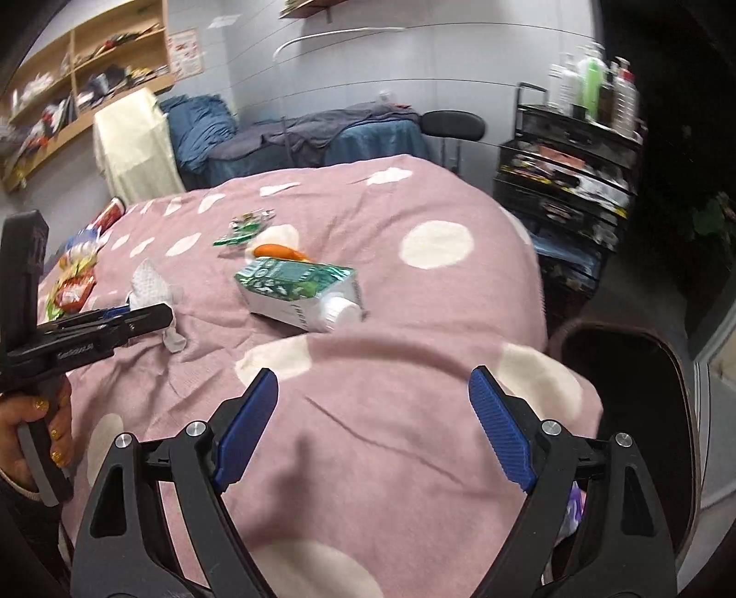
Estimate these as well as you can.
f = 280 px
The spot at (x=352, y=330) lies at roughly 18.3 centimetres from the camera.
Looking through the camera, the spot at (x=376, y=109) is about 99.2 centimetres away.
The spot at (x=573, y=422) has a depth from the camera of 13.0 centimetres.
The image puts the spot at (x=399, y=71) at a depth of 109.6 centimetres.
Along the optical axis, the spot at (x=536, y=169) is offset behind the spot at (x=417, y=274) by 27.8 centimetres.
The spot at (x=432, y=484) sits 10.9 centimetres from the camera.
